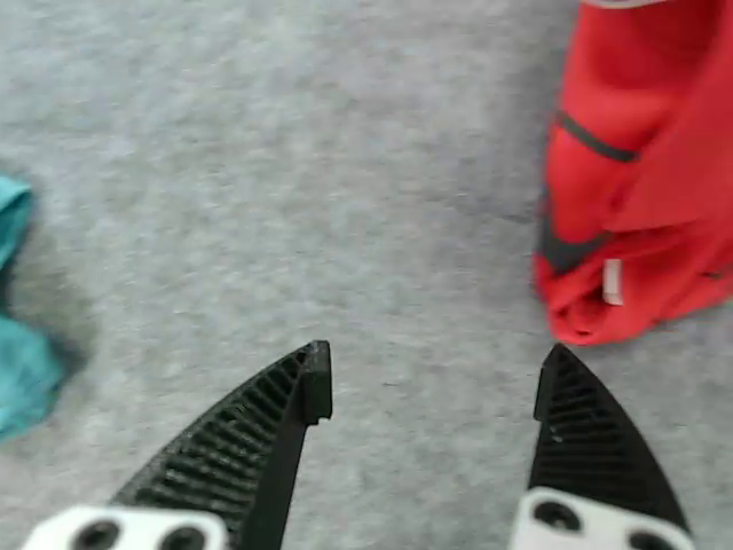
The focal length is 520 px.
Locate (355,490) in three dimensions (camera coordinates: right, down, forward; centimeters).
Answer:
(0.0, 9.6, 22.7)

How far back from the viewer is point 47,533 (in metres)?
0.07

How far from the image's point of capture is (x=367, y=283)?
8.79 inches

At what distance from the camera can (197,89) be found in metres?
0.21

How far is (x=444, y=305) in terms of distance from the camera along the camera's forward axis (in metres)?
0.23

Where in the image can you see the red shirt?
[641,172]

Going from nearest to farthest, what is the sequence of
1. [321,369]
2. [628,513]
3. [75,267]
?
[628,513]
[321,369]
[75,267]

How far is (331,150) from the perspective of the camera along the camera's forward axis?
0.719 ft

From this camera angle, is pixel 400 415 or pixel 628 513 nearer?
pixel 628 513

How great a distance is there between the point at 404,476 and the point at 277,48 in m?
0.19

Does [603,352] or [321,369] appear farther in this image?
[603,352]

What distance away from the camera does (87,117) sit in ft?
0.70

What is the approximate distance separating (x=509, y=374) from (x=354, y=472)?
0.08m

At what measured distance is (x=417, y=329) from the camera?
0.23 meters

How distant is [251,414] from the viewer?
102mm

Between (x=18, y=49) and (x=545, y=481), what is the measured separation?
0.24m

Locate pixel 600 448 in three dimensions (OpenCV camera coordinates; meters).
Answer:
(0.042, 0.031, 0.090)
